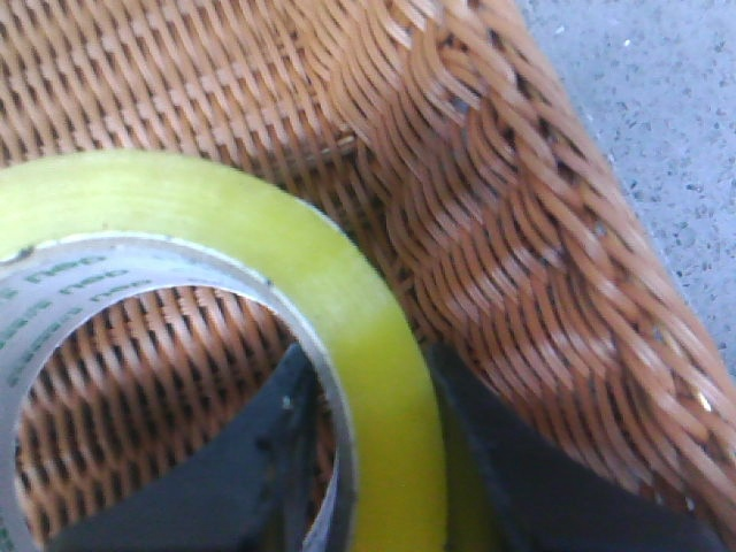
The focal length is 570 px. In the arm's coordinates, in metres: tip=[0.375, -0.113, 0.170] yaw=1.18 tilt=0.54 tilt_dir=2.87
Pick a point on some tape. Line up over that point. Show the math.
Tape: pixel (358, 312)
Going straight down, the gripper lands at: (366, 414)
Offset right in the image ≈ -0.001 m
Offset up in the image ≈ 0.019 m
Image right, in the arm's axes = (cos(yaw), sin(yaw)) = (cos(1.18), sin(1.18)) = (0.381, 0.925)
Image up, in the arm's axes = (-sin(yaw), cos(yaw)) = (-0.925, 0.381)
Move = offset right × image right + offset up × image up = -0.001 × (0.381, 0.925) + 0.019 × (-0.925, 0.381) = (-0.018, 0.006) m
New position = tip + move = (0.375, -0.113) + (-0.018, 0.006) = (0.357, -0.107) m
Distance to move = √((-0.018)² + 0.006²) = 0.019 m
Lined up already (within 0.02 m)? 0.019 < 0.02, so yes
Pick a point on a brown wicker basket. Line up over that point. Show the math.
Brown wicker basket: pixel (518, 254)
Going straight down, the gripper lands at: (366, 414)
Offset right in the image ≈ 0.033 m
Offset up in the image ≈ 0.035 m
Image right, in the arm's axes = (cos(yaw), sin(yaw)) = (cos(1.18), sin(1.18)) = (0.381, 0.925)
Image up, in the arm's axes = (-sin(yaw), cos(yaw)) = (-0.925, 0.381)
Move = offset right × image right + offset up × image up = 0.033 × (0.381, 0.925) + 0.035 × (-0.925, 0.381) = (-0.020, 0.044) m
New position = tip + move = (0.375, -0.113) + (-0.020, 0.044) = (0.355, -0.069) m
Distance to move = √((-0.020)² + 0.044²) = 0.048 m
Lined up already (within 0.02 m)? 0.048 ≥ 0.02, so no
